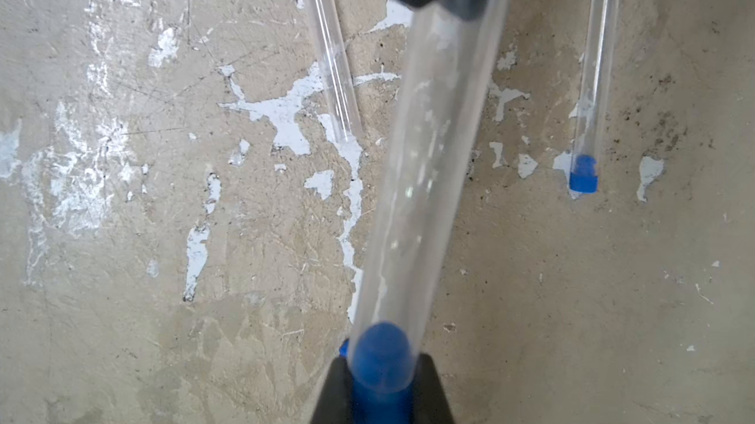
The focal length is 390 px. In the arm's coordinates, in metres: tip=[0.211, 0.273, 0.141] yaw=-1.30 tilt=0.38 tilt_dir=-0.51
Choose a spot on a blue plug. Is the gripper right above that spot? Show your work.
Blue plug: at (584, 174)
Where the gripper would land: (377, 380)
Error right in the image ≈ 0.165 m
Error up in the image ≈ 0.012 m
Image right, in the arm's axes = (cos(yaw), sin(yaw)) = (cos(-1.30), sin(-1.30)) = (0.267, -0.964)
Image up, in the arm's axes = (-sin(yaw), cos(yaw)) = (0.964, 0.267)
Move = error right * image right + error up * image up = 0.165 * (0.267, -0.964) + 0.012 * (0.964, 0.267) = (0.056, -0.156) m
Target = tip + move = (0.211, 0.273) + (0.056, -0.156) = (0.267, 0.117) m
Distance to move = sqrt(0.056^2 + (-0.156)^2) = 0.166 m
Lined up (within 0.02 m)? 0.166 >= 0.02, so no
